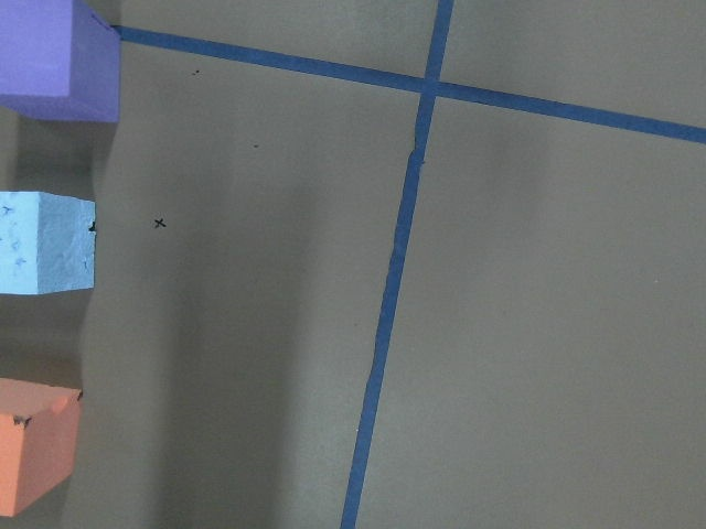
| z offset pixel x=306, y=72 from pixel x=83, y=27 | 4.6 cm |
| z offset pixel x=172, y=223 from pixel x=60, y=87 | 6.1 cm |
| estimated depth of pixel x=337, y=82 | 34.7 cm |
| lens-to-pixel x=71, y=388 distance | 35.5 cm |
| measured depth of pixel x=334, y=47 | 34.6 cm |
